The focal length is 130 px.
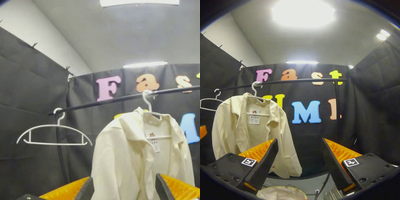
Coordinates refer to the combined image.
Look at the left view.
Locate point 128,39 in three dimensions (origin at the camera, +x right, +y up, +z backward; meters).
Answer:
(0.515, 1.444, -2.259)

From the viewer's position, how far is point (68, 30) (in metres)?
2.10

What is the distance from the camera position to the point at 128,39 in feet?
7.41

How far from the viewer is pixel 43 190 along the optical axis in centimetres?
63.5

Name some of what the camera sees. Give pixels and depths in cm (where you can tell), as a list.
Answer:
- cream shirt [127, 168]: 29.0 cm
- black rail [147, 94]: 44.1 cm
- empty white hanger [53, 135]

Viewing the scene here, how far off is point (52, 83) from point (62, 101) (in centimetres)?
25.4

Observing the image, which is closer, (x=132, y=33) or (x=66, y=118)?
(x=66, y=118)

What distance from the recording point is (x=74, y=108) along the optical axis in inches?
22.64

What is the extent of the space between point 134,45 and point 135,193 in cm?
275.4

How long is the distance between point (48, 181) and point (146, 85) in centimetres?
136.2

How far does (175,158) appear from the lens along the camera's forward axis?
341 mm

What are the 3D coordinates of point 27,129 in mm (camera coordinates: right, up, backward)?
(-555, -219, -791)

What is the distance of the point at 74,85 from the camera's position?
5.017 ft

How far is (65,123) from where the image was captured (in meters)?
1.23

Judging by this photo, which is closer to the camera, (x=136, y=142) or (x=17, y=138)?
(x=136, y=142)

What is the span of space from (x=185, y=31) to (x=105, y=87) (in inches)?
77.88

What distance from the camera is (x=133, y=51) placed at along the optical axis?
8.280ft

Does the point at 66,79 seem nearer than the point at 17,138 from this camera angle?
No
